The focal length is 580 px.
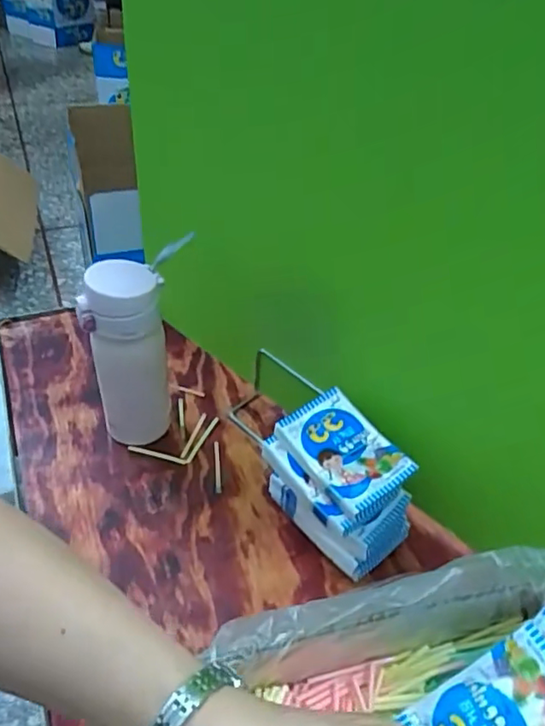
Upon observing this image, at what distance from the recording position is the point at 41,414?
640 mm

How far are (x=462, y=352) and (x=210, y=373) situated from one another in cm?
32.7

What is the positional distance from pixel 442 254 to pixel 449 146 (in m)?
0.168

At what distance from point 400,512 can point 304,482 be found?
9.2 cm

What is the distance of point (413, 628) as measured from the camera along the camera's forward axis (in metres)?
0.362

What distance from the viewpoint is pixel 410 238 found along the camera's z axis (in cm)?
57.1

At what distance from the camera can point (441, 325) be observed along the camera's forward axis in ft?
2.335

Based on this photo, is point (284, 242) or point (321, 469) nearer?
point (321, 469)

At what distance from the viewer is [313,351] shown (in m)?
0.744

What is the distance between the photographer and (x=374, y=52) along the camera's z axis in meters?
0.284

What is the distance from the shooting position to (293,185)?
0.449 metres

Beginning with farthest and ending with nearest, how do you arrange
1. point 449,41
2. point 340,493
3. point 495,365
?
point 495,365, point 340,493, point 449,41

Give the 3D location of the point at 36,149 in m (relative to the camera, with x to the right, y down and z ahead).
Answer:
(-1.012, -0.917, 2.488)

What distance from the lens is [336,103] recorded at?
13.08 inches

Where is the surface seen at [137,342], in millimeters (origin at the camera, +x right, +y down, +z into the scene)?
(-121, -18, 518)

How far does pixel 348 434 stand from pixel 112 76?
2092mm

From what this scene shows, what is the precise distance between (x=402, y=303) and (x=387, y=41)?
1.360 feet

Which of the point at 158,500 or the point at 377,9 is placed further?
the point at 158,500

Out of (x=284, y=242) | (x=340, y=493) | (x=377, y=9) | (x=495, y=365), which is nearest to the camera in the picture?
(x=377, y=9)

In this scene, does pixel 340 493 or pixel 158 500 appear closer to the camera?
pixel 340 493

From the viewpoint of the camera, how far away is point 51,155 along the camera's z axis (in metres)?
2.431

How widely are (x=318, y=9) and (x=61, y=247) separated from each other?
6.524ft

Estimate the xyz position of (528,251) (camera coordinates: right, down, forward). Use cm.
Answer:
(27.8, -12.1, 63.1)
